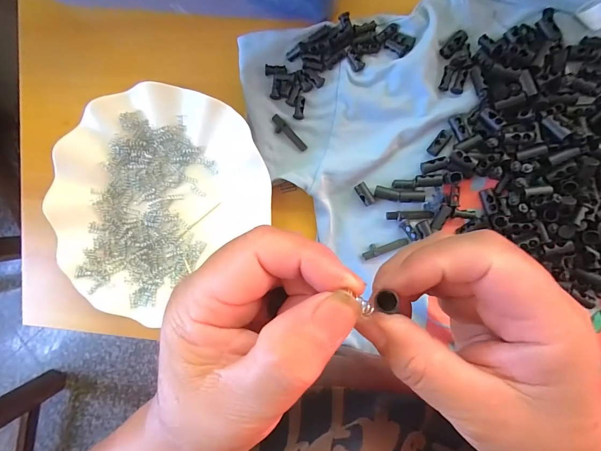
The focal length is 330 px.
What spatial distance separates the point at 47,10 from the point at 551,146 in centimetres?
43.6

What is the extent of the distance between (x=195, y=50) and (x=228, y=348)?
41.5 cm

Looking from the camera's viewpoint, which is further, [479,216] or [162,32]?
[162,32]

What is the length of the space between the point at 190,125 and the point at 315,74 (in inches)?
4.13

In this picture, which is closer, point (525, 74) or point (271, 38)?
point (525, 74)

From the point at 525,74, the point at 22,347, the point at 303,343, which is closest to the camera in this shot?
the point at 303,343

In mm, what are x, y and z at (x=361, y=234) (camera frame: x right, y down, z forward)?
(48, 7, 257)

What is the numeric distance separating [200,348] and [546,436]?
0.13 meters

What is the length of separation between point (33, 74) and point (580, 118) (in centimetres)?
44.8

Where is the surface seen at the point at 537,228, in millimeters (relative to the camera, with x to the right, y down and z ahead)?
(162, 2, 227)

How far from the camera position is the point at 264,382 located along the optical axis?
0.351 ft

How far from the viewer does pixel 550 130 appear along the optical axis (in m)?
0.22

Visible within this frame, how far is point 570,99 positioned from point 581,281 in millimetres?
125

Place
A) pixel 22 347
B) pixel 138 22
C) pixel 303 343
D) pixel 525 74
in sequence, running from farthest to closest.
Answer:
pixel 22 347, pixel 138 22, pixel 525 74, pixel 303 343

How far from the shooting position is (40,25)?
30.4cm

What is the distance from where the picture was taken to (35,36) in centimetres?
30.2

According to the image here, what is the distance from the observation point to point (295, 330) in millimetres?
108

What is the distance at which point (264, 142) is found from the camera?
262 mm

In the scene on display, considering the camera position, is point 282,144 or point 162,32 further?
point 162,32

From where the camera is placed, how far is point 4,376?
0.99 meters

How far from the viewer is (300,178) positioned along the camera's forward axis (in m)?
0.25

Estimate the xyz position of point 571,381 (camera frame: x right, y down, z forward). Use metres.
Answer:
(0.093, 0.054, 0.114)

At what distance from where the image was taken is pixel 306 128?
0.26 meters
